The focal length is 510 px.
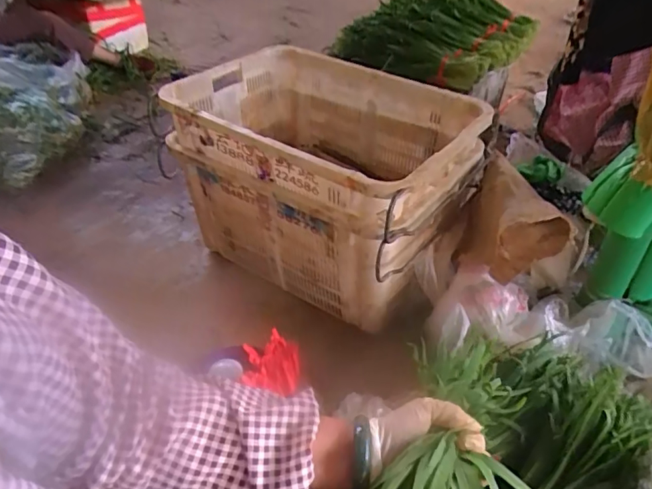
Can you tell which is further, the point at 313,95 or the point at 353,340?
the point at 313,95

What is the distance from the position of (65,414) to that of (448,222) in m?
0.908

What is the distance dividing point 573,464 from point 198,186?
38.32 inches

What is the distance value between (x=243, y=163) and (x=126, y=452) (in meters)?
0.785

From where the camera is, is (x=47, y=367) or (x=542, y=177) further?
(x=542, y=177)

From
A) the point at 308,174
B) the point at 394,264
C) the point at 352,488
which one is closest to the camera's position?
the point at 352,488

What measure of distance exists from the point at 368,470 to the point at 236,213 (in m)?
0.866

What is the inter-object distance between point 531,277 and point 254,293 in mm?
667

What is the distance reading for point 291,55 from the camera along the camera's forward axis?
1289mm

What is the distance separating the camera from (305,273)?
3.863 ft

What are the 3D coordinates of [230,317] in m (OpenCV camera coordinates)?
(-0.241, 0.182, 1.282)

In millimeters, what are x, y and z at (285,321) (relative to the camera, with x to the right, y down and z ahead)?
(-96, 186, 1228)

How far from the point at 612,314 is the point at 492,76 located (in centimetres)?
80.4

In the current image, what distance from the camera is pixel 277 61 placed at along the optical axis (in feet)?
4.247

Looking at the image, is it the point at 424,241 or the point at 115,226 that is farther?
the point at 115,226

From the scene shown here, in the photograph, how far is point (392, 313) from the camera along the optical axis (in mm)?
1213

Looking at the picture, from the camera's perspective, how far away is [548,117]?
1509 mm

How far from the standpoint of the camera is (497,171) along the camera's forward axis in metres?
1.138

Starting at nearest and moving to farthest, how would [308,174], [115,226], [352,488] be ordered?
1. [352,488]
2. [308,174]
3. [115,226]

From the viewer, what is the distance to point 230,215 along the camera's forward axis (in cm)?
123.3

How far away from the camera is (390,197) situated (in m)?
0.881

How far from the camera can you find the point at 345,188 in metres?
0.913

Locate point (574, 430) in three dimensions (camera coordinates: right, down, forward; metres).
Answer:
(0.381, 0.285, 0.781)
